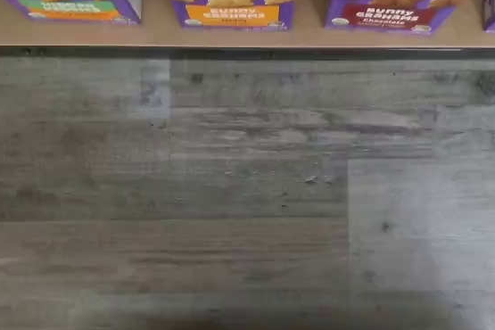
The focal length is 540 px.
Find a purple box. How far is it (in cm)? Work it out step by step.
Pixel: (257, 3)
Opposite edges: (173, 3), (293, 3)
Span in pixels = 293 - 173 = 120 px
Real span ≈ 13.4 cm
Distance from the camera = focal length × real span / span in pixels = 540 × 13.4 / 120 = 60.3 cm
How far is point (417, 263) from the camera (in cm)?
74.6
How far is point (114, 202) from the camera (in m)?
0.744
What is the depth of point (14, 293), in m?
0.737
